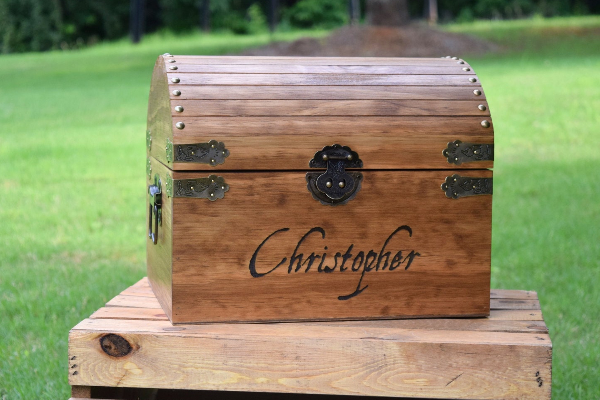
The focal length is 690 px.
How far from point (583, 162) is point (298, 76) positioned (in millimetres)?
4435

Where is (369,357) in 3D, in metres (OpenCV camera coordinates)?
(0.19, 0.43, 1.89)

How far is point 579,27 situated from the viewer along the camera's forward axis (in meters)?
14.5

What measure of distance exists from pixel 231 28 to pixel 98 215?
71.6 ft

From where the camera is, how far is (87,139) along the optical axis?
6.78m

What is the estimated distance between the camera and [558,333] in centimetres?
295

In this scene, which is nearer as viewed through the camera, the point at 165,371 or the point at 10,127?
the point at 165,371

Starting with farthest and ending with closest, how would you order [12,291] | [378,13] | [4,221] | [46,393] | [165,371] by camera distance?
[378,13] → [4,221] → [12,291] → [46,393] → [165,371]

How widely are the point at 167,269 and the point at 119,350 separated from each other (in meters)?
0.27

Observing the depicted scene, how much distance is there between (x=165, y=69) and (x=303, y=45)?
11.1 metres

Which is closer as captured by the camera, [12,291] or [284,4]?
[12,291]

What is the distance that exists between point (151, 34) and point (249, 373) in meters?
23.1

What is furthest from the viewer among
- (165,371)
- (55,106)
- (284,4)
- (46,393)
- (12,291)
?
(284,4)

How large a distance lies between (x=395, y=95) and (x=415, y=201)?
0.32 metres

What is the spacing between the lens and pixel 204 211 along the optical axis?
76.0 inches

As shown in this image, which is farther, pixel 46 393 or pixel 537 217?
pixel 537 217

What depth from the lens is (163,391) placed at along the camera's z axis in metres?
2.40

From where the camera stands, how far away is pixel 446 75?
7.08 feet

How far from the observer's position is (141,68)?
13087 millimetres

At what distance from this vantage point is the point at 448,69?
2196 mm

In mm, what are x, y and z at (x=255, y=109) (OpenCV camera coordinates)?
(-125, -255, 1953)

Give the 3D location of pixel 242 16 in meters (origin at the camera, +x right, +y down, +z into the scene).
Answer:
(-2.20, -7.05, 26.50)

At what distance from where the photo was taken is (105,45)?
18.8 m
